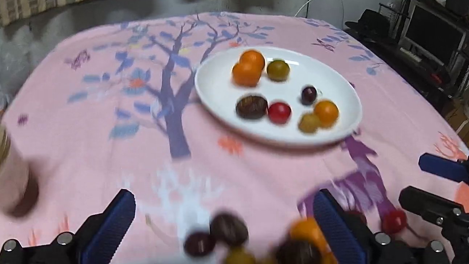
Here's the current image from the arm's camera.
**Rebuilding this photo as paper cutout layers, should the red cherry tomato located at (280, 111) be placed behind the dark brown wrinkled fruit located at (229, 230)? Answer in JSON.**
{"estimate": "yes"}

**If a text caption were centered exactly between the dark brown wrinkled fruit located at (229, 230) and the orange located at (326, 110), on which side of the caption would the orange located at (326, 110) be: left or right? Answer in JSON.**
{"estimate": "right"}

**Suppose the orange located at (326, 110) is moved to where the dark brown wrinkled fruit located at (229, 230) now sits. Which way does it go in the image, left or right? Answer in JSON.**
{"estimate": "left"}

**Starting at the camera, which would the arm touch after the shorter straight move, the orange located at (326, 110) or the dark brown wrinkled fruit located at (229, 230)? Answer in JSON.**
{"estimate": "the dark brown wrinkled fruit"}

